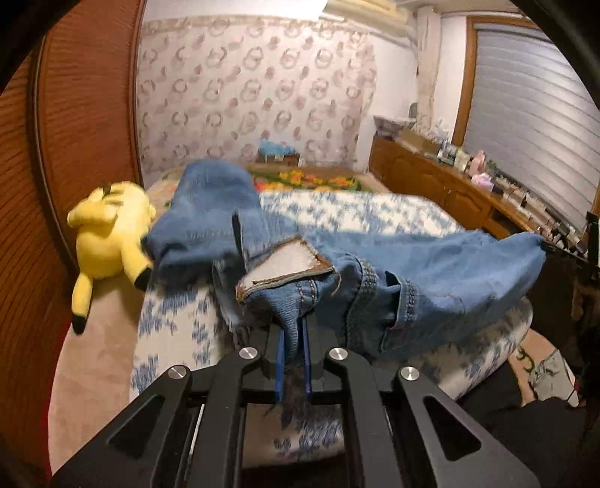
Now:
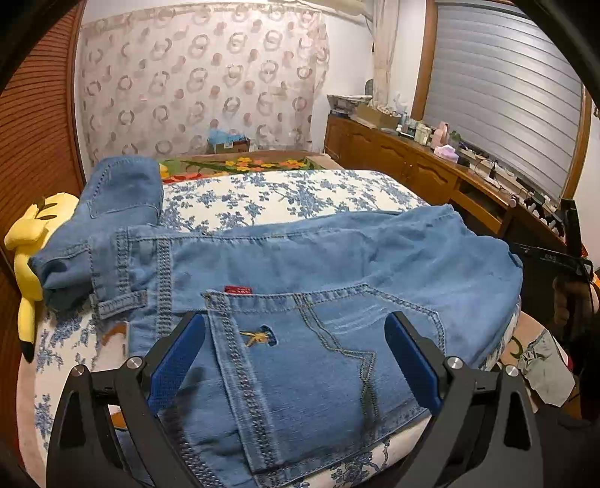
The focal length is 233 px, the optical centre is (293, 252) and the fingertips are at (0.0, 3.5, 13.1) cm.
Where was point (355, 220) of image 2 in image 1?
[413, 239]
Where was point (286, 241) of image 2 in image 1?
[373, 249]
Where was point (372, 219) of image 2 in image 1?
[424, 239]
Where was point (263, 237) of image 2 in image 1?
[357, 244]
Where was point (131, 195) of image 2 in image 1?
[234, 197]
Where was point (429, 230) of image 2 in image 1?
[465, 246]
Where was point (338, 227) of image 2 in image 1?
[404, 242]
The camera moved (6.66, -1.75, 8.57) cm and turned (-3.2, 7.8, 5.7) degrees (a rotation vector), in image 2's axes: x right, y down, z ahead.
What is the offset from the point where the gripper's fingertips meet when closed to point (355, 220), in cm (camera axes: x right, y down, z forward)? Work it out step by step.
In image 1: (413, 239)
Lens distortion: too large to triangulate
Estimated depth ≈ 28.6 cm
Right of the camera ≈ 7.8 cm
Down from the camera ≈ -4.0 cm
Offset = (right, down, depth) - fingertips = (7.8, -4.0, 28.6) - (0.0, 3.5, 13.1) = (7.8, -7.5, 15.5) cm
Would the fingertips close on that exact spot? no
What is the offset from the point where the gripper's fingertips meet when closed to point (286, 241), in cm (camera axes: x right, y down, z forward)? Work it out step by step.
In image 1: (373, 249)
Lens distortion: small
With the camera's turn undone = (373, 249) rotated by (3.2, -7.8, -5.7) degrees = (338, 230)
Parallax in x = 338 - 286 = 52 px
Pixels from centre = 338 - 293 = 45 px
Depth = (focal length × move right - pixels from centre × move ahead) / parallax = (233 × 6.66 - 45 × 8.57) / 52 = (1551.78 - 385.65) / 52 = 1166.13 / 52 = 22.4 cm
Right of the camera = (x - centre x) × depth / focal length = (286 - 293) × 22.4 / 233 = -0.7 cm
Down from the camera = (y - centre y) × depth / focal length = (241 - 252) × 22.4 / 233 = -1.1 cm
Offset = (right, down, depth) - fingertips = (-0.7, -1.1, 22.4) - (0.0, 3.5, 13.1) = (-0.7, -4.6, 9.3) cm
Would the fingertips close on that exact spot? no
